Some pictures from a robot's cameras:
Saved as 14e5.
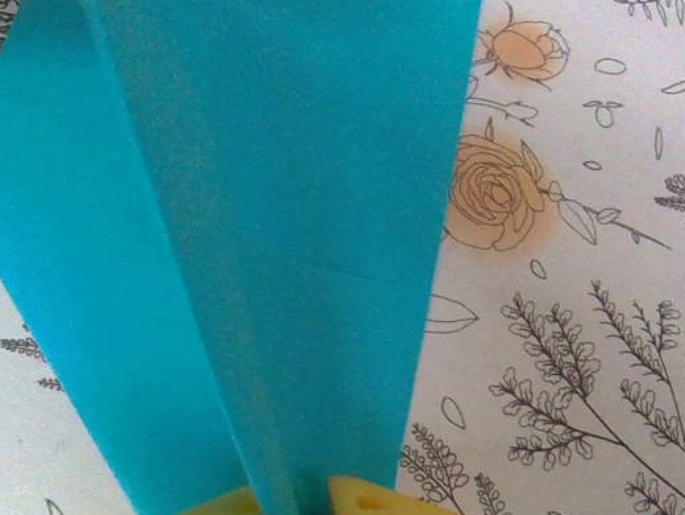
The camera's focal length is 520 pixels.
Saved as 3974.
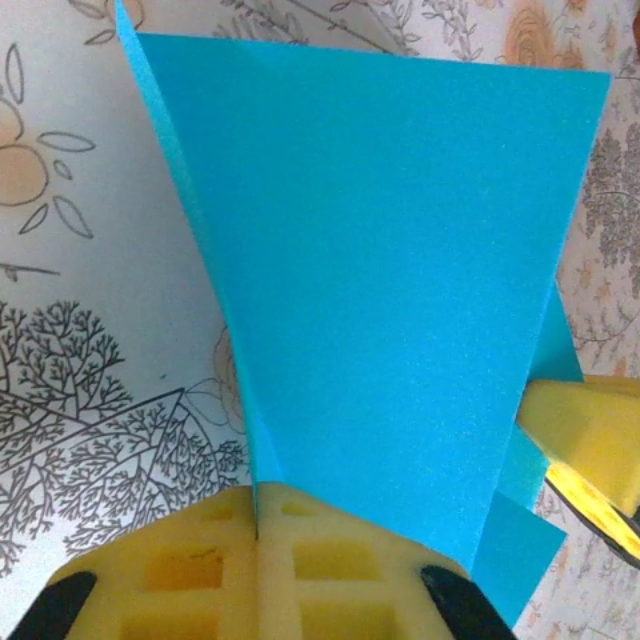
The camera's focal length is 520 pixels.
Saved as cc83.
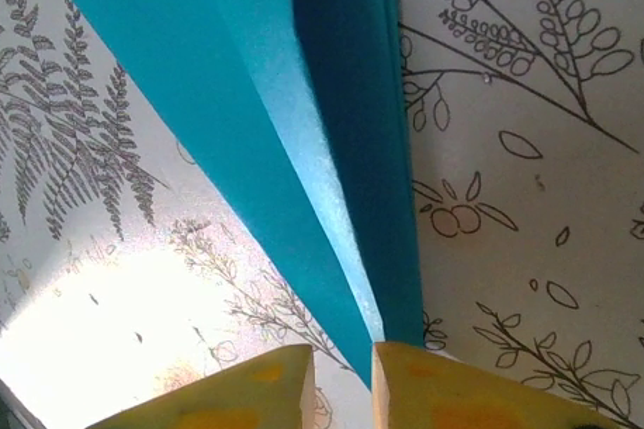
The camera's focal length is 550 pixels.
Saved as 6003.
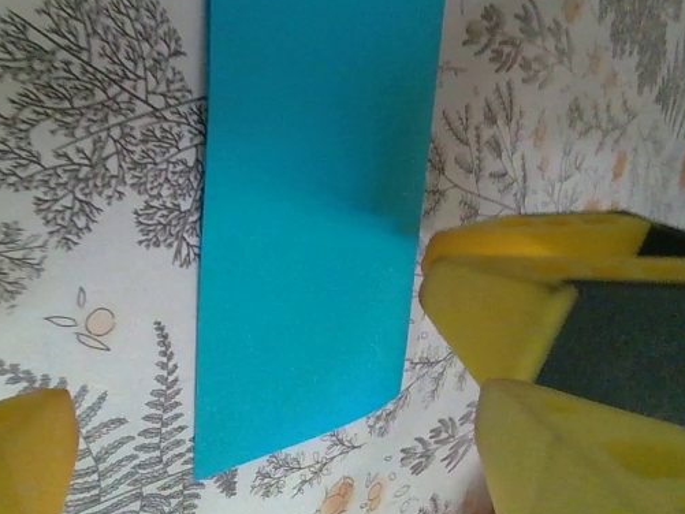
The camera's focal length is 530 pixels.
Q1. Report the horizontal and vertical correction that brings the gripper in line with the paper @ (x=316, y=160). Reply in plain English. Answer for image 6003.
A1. Pointing the fingers straight at the paper @ (x=316, y=160) calls for a shift of 1.4 cm to the right and 1.5 cm up.

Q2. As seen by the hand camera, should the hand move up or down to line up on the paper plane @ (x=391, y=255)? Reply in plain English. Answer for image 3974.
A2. To point straight at the paper plane @ (x=391, y=255), the robot's hand shifts in its camera picture up.

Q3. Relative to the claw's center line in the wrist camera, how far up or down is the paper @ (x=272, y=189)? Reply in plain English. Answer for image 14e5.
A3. From the hand camera's perspective, the paper @ (x=272, y=189) is offset from the gripper centerline by 5.0 cm up.

